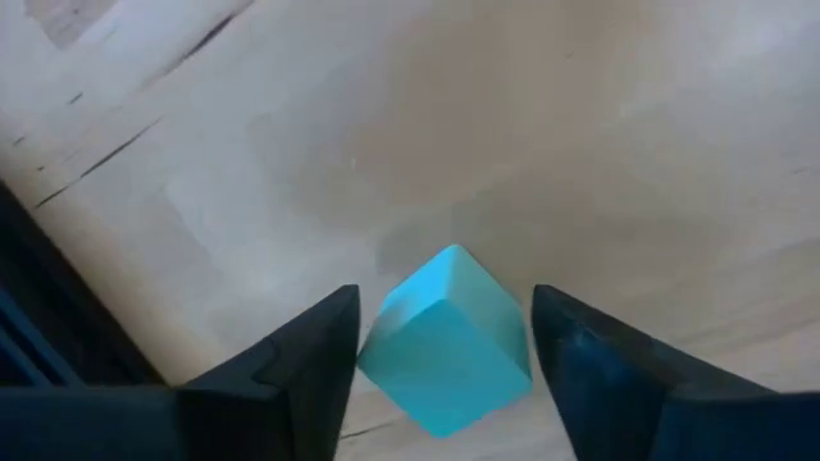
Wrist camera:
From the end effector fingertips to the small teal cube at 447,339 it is 1.8 cm.
